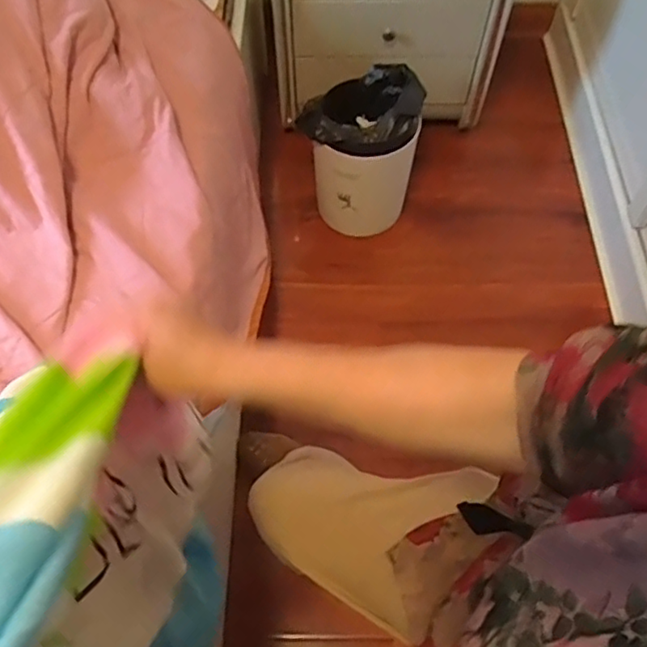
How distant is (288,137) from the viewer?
1.526 metres

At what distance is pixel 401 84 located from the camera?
49.26 inches

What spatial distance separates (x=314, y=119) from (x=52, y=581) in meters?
1.066

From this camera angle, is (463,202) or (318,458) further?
(463,202)

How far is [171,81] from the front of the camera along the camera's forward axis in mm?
983

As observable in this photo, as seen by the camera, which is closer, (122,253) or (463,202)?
(122,253)

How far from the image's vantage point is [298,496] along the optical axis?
644mm

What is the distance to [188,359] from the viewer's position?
1.353 feet

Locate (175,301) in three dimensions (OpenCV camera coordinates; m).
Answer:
(-0.195, -0.029, 0.805)

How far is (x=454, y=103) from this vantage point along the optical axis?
1573 millimetres

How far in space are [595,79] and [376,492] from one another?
56.58 inches

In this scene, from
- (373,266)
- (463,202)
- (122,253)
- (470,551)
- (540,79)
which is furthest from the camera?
(540,79)

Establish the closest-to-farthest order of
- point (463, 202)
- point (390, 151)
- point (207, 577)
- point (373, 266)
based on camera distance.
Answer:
point (207, 577) → point (390, 151) → point (373, 266) → point (463, 202)

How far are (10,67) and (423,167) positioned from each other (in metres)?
1.006

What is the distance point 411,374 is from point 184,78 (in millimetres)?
795

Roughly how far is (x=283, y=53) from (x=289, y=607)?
1154 millimetres

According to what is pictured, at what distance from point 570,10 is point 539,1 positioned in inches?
6.90

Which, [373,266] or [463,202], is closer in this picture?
[373,266]

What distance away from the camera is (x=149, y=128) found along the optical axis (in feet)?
3.027

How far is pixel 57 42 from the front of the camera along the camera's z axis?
0.903 meters

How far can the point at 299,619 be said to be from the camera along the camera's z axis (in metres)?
1.072

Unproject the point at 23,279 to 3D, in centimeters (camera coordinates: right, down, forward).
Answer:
(-40.3, -5.9, 82.0)

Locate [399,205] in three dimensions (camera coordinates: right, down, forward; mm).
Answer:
(169, -263, 1351)
